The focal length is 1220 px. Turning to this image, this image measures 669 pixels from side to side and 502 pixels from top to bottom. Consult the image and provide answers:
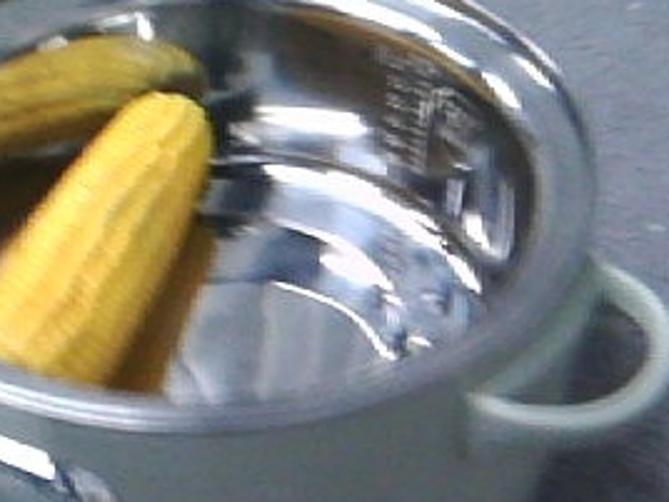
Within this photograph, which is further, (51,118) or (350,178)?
(350,178)

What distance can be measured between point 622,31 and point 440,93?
0.888 ft

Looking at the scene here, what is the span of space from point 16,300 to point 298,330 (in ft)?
0.394

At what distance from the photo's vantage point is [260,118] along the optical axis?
1.611 feet

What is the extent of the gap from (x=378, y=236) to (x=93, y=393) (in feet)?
0.642

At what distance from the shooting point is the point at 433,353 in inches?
12.47

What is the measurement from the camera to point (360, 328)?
0.466 m

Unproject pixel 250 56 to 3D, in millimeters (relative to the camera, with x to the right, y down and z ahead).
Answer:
(-32, -76, 477)

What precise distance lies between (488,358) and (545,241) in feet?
0.187

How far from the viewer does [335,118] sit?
0.484 metres

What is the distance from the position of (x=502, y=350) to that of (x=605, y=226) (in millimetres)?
260

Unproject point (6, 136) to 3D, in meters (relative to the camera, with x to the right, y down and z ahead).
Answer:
(-0.118, -0.041, 0.445)

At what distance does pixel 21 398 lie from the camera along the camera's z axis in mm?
303

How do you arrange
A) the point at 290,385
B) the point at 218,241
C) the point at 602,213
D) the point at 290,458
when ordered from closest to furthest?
the point at 290,458, the point at 290,385, the point at 218,241, the point at 602,213

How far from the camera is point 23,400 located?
30.2cm

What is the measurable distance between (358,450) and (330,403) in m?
0.016

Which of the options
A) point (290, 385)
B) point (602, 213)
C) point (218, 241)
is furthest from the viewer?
point (602, 213)

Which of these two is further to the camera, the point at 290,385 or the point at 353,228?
the point at 353,228

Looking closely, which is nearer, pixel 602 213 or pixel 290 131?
pixel 290 131

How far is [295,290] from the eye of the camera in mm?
478

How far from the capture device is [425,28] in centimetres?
44.6

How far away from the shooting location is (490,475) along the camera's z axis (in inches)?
13.87

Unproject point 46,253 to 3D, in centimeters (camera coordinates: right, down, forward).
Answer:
(-9.3, 0.1, 39.8)
